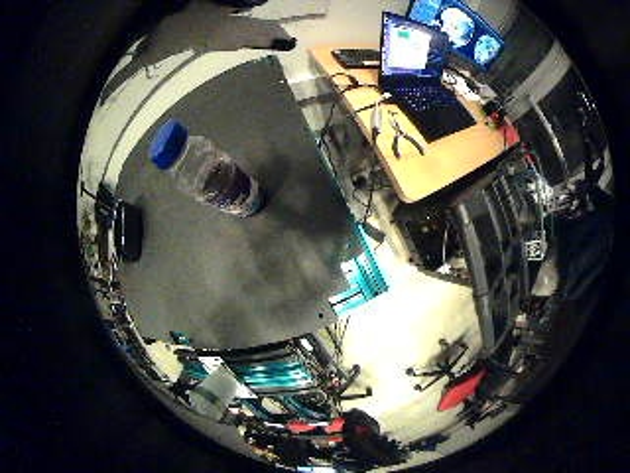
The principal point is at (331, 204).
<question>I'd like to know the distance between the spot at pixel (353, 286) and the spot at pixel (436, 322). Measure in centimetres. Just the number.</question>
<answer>159.3</answer>
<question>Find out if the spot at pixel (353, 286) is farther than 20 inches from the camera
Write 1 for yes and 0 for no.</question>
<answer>0</answer>
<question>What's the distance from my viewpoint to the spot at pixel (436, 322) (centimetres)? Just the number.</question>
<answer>106.6</answer>
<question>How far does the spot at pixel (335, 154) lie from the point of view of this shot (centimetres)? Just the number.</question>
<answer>113.4</answer>
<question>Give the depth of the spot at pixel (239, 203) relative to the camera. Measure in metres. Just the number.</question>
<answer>0.172</answer>
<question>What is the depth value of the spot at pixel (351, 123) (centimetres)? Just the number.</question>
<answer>56.6</answer>
